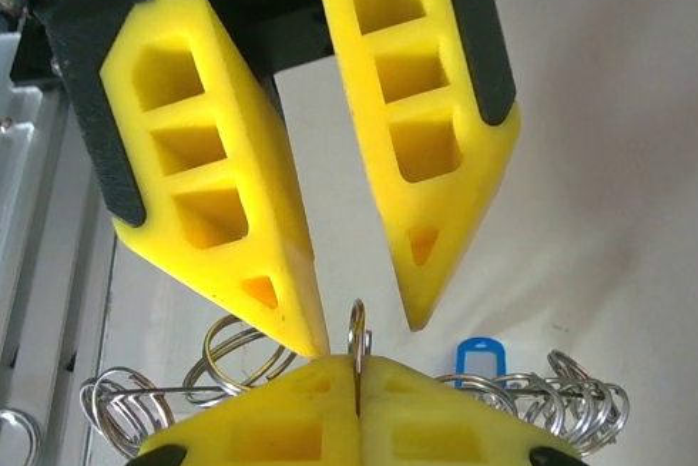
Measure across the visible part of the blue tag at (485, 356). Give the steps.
True size ≈ 2.4 cm
Edges: (456, 354), (507, 359)
Apparent size = √((507 − 456)² + (359 − 354)²) = 51 px
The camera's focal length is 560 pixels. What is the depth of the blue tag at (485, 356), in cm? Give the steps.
Distance = focal length × true size ÷ apparent size = 560 × 2.4 ÷ 51 = 26.4 cm
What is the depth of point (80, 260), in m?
0.303
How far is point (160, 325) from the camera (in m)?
0.283
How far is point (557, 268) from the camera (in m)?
0.291
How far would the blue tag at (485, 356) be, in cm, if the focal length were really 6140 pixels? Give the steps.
Distance = focal length × true size ÷ apparent size = 6140 × 2.4 ÷ 51 = 288.9 cm
